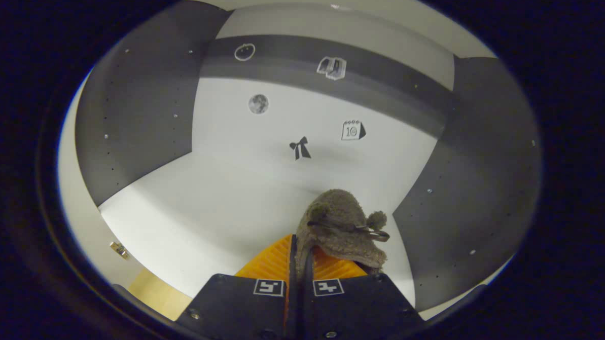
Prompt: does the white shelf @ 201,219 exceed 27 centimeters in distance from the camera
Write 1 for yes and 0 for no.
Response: 0

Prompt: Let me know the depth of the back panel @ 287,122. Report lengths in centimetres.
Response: 26.1

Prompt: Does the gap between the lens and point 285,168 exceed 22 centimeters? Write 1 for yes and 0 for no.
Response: 1

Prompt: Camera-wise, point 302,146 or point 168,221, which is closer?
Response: point 168,221

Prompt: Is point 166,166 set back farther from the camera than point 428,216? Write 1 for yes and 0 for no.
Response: 1

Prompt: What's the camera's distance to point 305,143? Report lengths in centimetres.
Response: 27.3

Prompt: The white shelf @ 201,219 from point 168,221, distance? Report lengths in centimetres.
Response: 5.4

